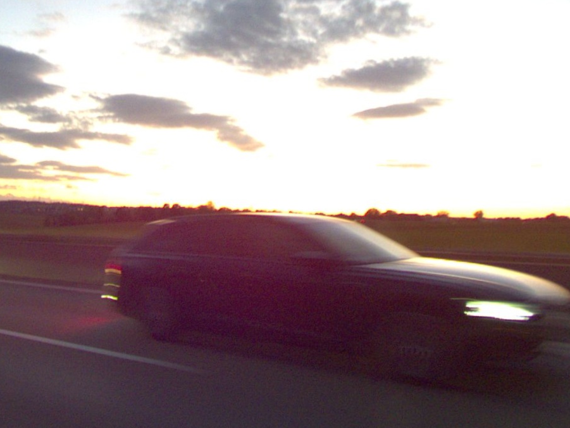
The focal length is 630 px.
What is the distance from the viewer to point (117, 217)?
7.93 m

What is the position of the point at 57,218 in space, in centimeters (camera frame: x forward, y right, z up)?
(847, -316, -7)

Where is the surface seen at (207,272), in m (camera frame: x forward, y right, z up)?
(7.08, -0.87, -0.64)

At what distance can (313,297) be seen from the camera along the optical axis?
701cm

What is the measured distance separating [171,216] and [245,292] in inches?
102

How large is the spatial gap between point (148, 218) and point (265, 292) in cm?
229

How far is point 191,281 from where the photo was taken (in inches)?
272

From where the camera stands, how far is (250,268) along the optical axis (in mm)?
6764

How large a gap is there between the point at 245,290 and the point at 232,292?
9.0 inches

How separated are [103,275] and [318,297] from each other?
264 centimetres

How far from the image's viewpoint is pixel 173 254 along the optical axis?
23.7 ft

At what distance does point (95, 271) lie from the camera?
7549mm

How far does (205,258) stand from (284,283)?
0.94m

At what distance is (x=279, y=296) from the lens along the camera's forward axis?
22.2 feet

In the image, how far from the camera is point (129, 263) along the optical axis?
7.38 metres

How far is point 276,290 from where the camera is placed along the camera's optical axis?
6.61 m

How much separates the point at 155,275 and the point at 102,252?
97cm

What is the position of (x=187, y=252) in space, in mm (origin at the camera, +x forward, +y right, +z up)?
(7365, -1140, -437)
